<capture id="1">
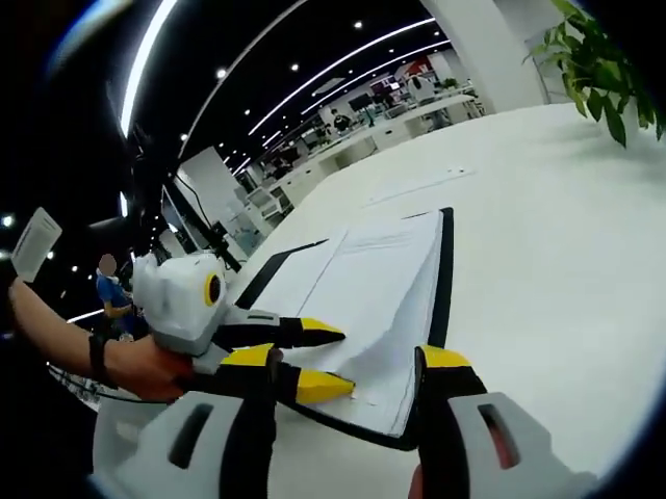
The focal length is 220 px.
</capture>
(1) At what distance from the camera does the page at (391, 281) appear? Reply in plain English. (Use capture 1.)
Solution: The z-distance from the camera to the page at (391, 281) is 256 mm.
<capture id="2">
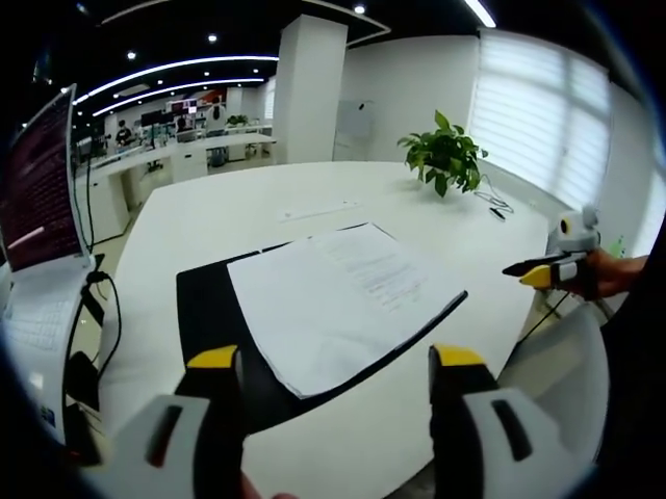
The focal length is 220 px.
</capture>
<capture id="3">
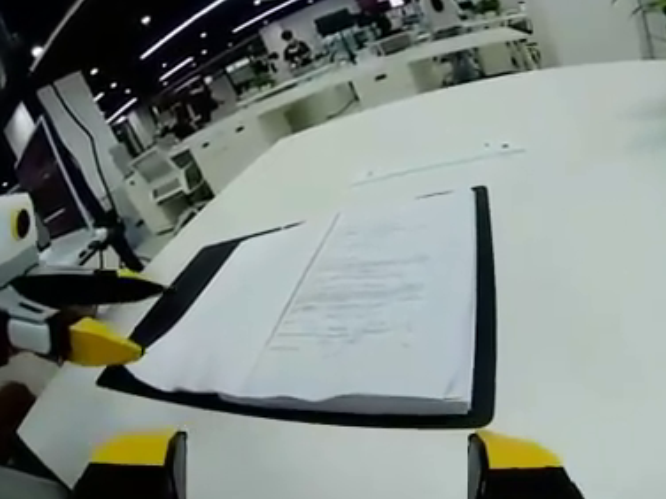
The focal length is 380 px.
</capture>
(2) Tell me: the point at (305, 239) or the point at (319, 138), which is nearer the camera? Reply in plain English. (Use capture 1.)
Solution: Between the point at (305, 239) and the point at (319, 138), the one more in the foreground is the point at (305, 239).
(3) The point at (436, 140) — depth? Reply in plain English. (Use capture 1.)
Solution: Judging by eye, the point at (436, 140) is 673 mm from the camera.
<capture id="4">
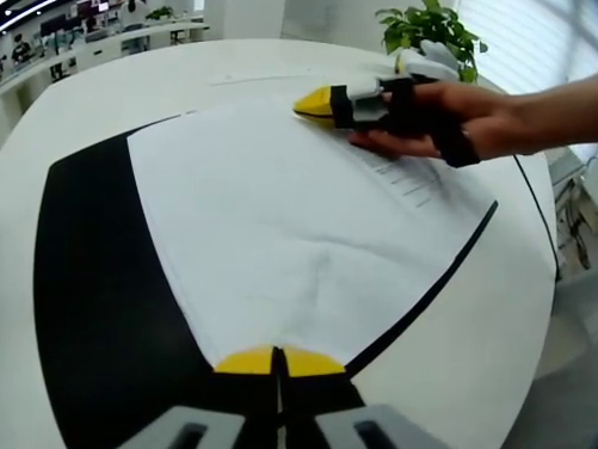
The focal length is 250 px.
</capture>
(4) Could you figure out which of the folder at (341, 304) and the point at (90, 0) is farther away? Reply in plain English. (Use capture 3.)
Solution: Looking at the folder at (341, 304) and the point at (90, 0), the one further back is the point at (90, 0).
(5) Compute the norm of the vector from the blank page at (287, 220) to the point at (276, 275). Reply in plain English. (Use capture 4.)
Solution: The vector from the blank page at (287, 220) to the point at (276, 275) has a length of 45 mm.
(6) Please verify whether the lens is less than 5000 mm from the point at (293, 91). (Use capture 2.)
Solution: yep
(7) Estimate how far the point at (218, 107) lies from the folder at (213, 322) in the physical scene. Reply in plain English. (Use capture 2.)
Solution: The distance from the folder at (213, 322) to the point at (218, 107) is 4682 mm.
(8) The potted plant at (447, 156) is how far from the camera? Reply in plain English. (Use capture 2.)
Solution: Looking through the camera, the potted plant at (447, 156) is about 776 mm away.
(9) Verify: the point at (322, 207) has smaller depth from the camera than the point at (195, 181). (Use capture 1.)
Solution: yep
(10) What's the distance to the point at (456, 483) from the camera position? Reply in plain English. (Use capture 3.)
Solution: The range from the camera to the point at (456, 483) is 175 mm.
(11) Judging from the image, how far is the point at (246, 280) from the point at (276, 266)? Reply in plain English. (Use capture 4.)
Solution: The distance of the point at (246, 280) from the point at (276, 266) is about 20 mm.
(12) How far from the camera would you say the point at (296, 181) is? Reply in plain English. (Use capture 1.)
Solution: Measured from the camera, the point at (296, 181) is 2777 mm away.
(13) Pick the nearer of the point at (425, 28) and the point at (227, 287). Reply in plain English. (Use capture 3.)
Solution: Comparing the point at (425, 28) and the point at (227, 287), the smaller distance from the camera belongs to the point at (227, 287).
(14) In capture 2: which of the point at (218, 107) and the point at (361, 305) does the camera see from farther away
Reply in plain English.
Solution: Of the pair the point at (218, 107) and the point at (361, 305), the one farther out is the point at (218, 107).
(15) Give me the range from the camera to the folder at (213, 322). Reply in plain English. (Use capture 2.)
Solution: From the lens, the folder at (213, 322) is about 282 mm away.
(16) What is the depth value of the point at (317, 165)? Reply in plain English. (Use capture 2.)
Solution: The z-distance from the camera to the point at (317, 165) is 1123 mm.
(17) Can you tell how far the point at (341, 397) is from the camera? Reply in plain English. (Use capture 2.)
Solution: Judging by eye, the point at (341, 397) is 219 mm from the camera.
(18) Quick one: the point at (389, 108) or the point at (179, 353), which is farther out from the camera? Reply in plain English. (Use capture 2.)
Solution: Of the point at (179, 353) and the point at (389, 108), the camera is farther from the point at (389, 108).
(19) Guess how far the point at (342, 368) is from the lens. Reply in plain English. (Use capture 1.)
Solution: The camera sees the point at (342, 368) at a depth of 193 mm.
